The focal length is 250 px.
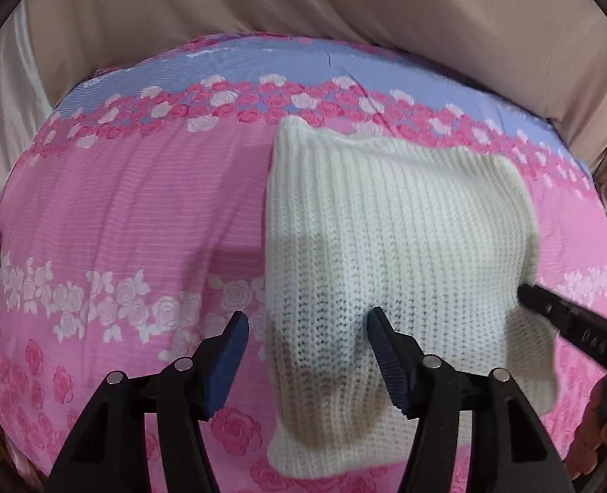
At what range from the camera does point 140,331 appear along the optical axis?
0.502ft

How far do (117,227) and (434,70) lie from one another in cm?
61.2

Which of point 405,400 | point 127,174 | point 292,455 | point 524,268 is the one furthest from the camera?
point 127,174

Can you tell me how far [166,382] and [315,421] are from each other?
7.7cm

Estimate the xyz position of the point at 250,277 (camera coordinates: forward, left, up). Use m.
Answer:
(0.180, 0.038, -0.023)

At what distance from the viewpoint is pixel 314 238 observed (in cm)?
12.9

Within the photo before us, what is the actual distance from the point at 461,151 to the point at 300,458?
10.23 inches

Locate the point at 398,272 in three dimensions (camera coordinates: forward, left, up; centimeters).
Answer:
(12.4, -4.9, -1.3)

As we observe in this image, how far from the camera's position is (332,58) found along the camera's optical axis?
0.332m

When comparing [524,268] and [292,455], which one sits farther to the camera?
[524,268]

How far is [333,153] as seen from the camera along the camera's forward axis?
153mm

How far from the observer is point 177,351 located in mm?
152

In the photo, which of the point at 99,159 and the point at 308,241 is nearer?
the point at 308,241

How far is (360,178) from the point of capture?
5.69 inches

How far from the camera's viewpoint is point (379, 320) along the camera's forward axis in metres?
0.101

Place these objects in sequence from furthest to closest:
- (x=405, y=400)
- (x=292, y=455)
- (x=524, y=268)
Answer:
(x=524, y=268)
(x=292, y=455)
(x=405, y=400)

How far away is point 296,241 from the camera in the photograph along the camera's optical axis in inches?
5.12

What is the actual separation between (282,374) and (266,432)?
0.071 metres

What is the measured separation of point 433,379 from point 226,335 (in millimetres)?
76

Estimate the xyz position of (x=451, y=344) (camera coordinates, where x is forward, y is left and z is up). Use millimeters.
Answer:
(115, -82, -54)

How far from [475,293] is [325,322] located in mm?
96

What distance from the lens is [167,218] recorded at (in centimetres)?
19.3

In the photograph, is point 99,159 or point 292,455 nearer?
point 292,455
